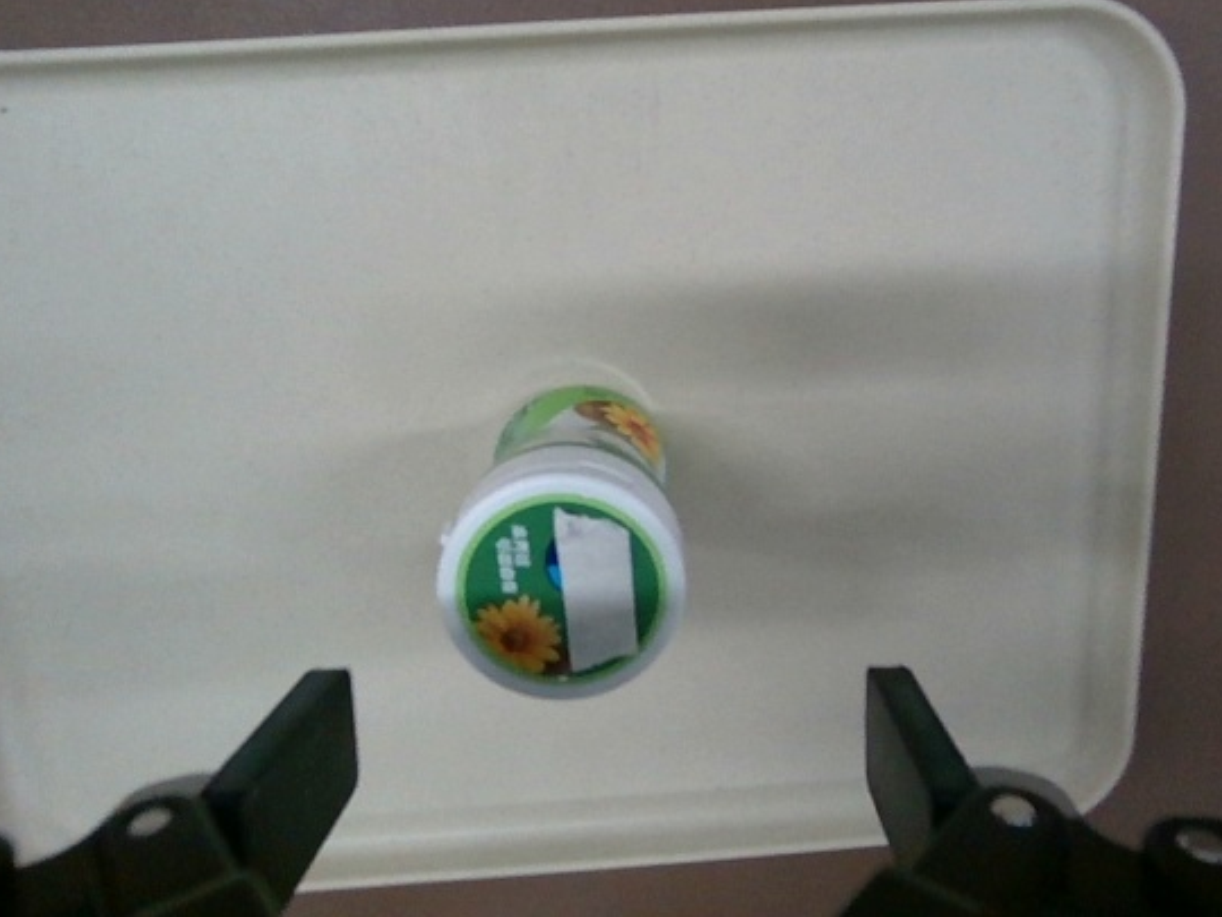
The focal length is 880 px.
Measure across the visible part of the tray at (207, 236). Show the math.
Actual span ≈ 27.2 cm
Edge pixels: (539, 26), (583, 870)
Span in the image = √((583 - 539)² + (870 - 26)²) = 845 px
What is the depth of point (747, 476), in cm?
27.3
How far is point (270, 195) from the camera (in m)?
0.247
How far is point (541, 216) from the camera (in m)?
0.252
